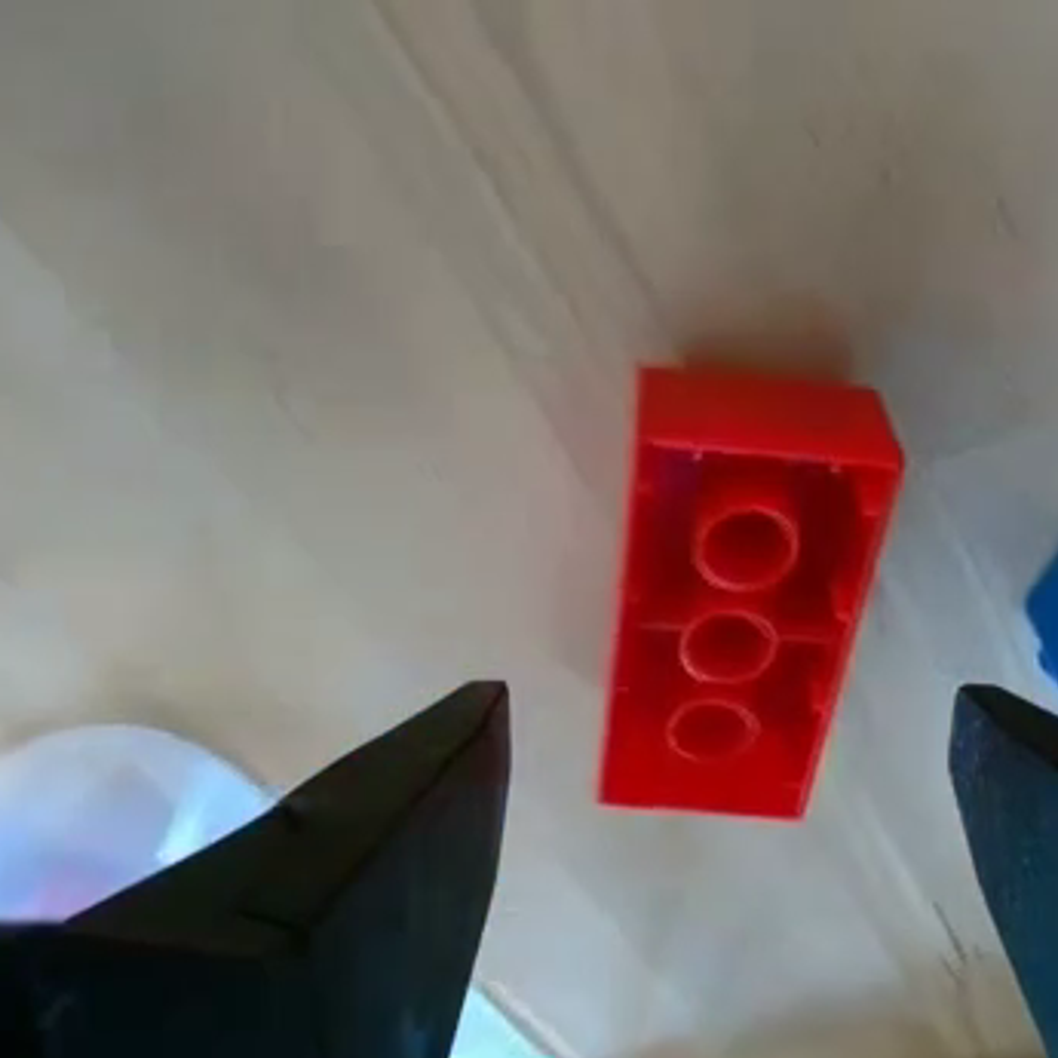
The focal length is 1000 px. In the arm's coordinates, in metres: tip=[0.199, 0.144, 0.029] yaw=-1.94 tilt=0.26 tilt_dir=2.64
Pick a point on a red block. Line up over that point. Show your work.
Red block: pixel (737, 590)
Going straight down, the gripper lands at: (745, 612)
Offset right in the image: about -0.001 m
Offset up in the image: about 0.003 m
Image right, in the arm's axes = (cos(yaw), sin(yaw)) = (cos(-1.94), sin(-1.94)) = (-0.361, -0.933)
Image up, in the arm's axes = (-sin(yaw), cos(yaw)) = (0.933, -0.361)
Move = offset right * image right + offset up * image up = -0.001 * (-0.361, -0.933) + 0.003 * (0.933, -0.361) = (0.003, 0.000) m
Goal = tip + move = (0.199, 0.144) + (0.003, 0.000) = (0.202, 0.144) m
Length of the move = sqrt(0.003^2 + 0.000^2) = 0.003 m
Lined up before the move (within 0.02 m)? 0.003 < 0.02, so yes
